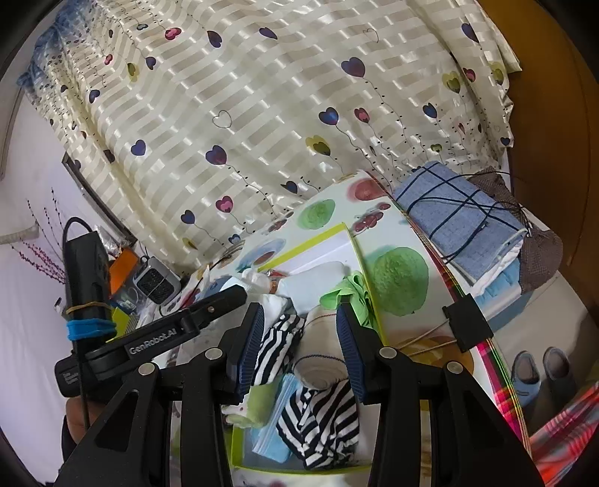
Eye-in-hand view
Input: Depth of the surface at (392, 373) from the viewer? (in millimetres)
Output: 66 mm
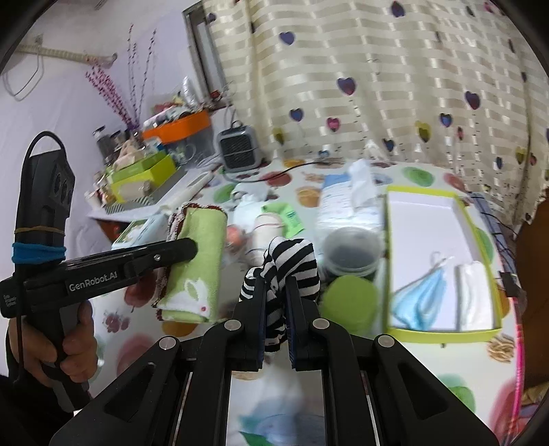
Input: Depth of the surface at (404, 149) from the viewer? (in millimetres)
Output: 562 mm
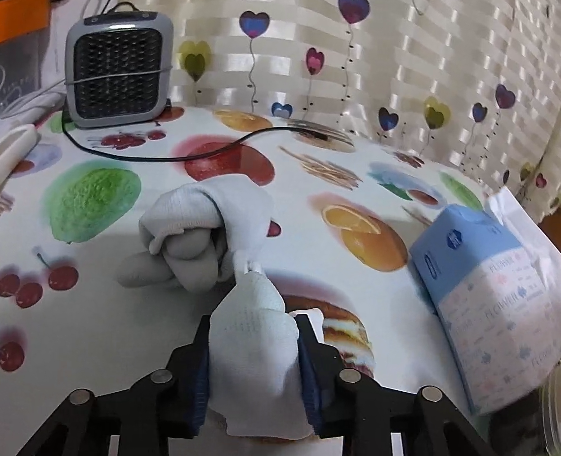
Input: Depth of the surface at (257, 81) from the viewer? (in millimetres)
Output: 406 mm
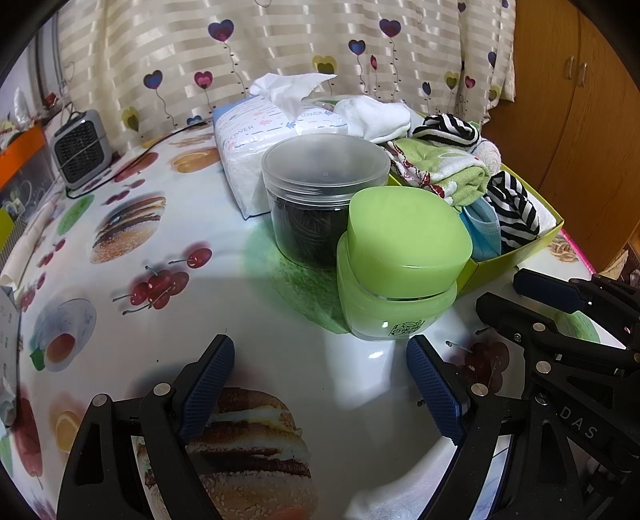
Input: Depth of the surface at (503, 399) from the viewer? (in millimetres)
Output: 58 mm
